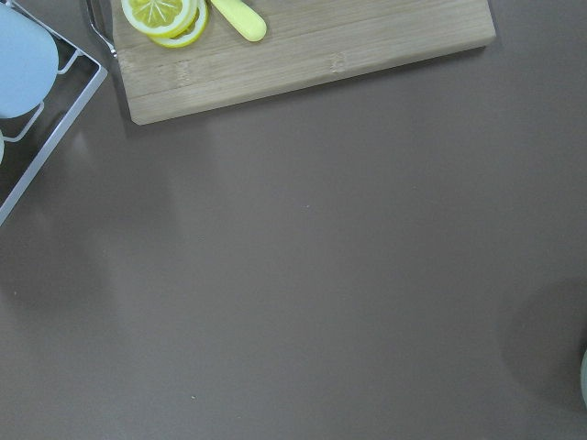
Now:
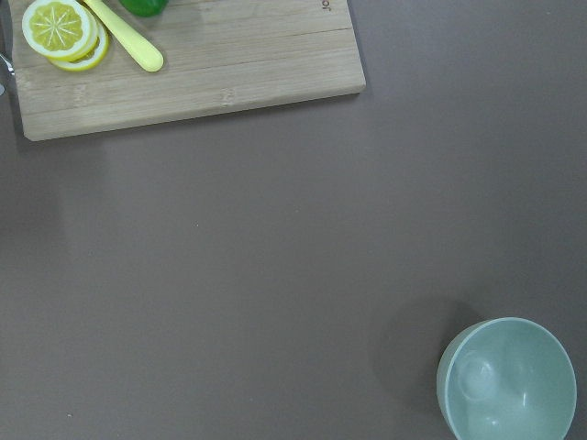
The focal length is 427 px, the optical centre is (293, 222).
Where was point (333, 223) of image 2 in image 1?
[455, 200]
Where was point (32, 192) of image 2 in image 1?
[143, 178]
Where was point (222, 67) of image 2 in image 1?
[329, 29]
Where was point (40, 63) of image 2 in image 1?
[142, 42]
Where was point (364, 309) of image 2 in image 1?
[491, 295]
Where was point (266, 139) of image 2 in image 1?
[379, 108]
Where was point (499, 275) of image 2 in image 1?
out of view
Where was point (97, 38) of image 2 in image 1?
[197, 9]
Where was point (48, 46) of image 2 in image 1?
[148, 23]
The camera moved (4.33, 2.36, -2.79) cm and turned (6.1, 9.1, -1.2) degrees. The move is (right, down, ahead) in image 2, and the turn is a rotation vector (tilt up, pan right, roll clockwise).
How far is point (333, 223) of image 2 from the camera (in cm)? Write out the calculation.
Match in image 1: (455, 200)
Lens distortion: small
With the camera's turn undone = (455, 200) rotated by (-6.1, -9.1, 1.2) degrees = (381, 248)
Parallax in x = 381 - 333 = 48 px
Pixels from centre = 381 - 293 = 88 px
Depth = (focal length * move right - pixels from centre * move ahead) / parallax = (427 * 4.33 - 88 * (-2.79)) / 48 = (1848.91 - (-245.52)) / 48 = 2094.43 / 48 = 43.6 cm
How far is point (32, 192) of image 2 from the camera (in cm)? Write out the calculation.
Match in image 1: (143, 178)
Lens distortion: small
With the camera's turn undone = (143, 178) rotated by (-6.1, -9.1, 1.2) degrees = (63, 218)
Parallax in x = 63 - 32 = 31 px
Pixels from centre = 63 - 293 = -230 px
Depth = (focal length * move right - pixels from centre * move ahead) / parallax = (427 * 4.33 - (-230) * (-2.79)) / 31 = (1848.91 - 641.7) / 31 = 1207.21 / 31 = 38.9 cm
